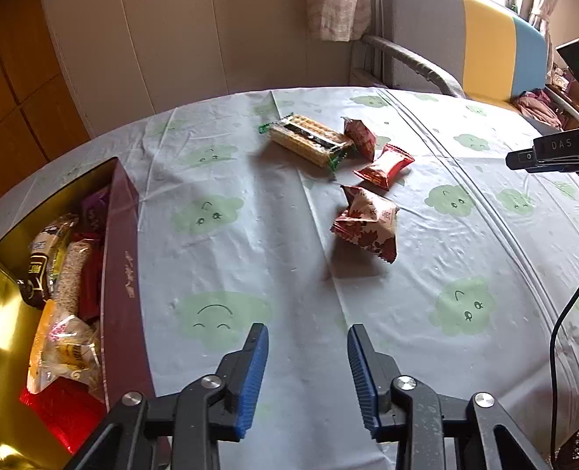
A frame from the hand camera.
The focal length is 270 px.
The maroon box near (x=122, y=261) lies at roughly 17.1 cm from the camera.
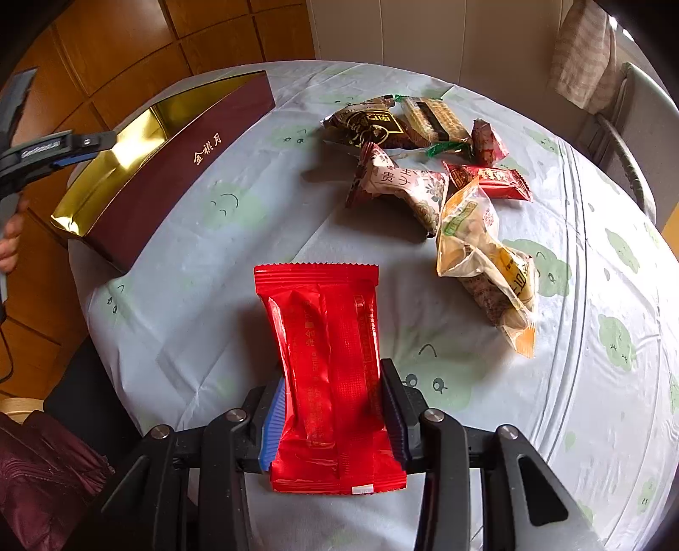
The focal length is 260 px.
The floral packet near (x=403, y=187) lies at roughly 13.6 cm from the camera.
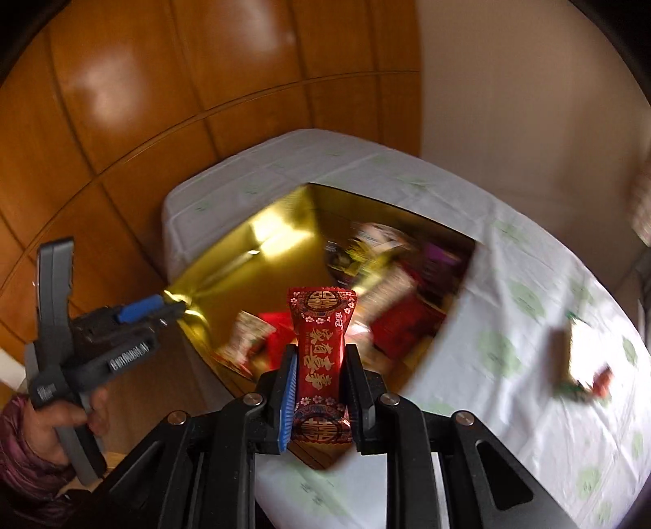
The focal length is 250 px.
The red snack packet near (x=320, y=322) lies at roughly 11.5 cm from the camera.
